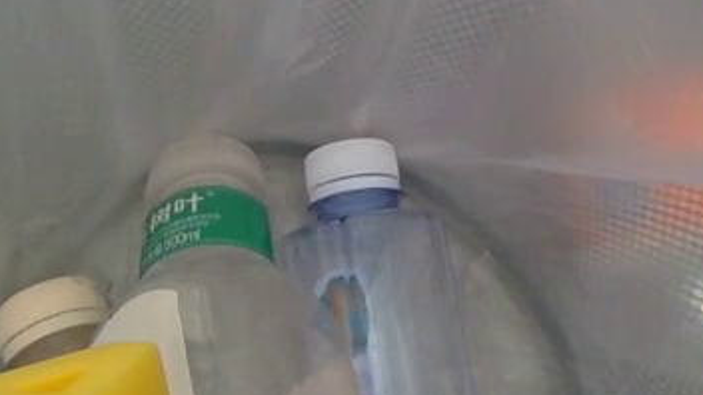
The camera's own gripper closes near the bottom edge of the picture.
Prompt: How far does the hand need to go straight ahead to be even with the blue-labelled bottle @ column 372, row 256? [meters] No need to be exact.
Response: 0.15 meters ahead.

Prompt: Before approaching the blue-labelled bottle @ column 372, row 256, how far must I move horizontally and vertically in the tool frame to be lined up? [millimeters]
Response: Shift 25 millimeters left and 97 millimeters down.

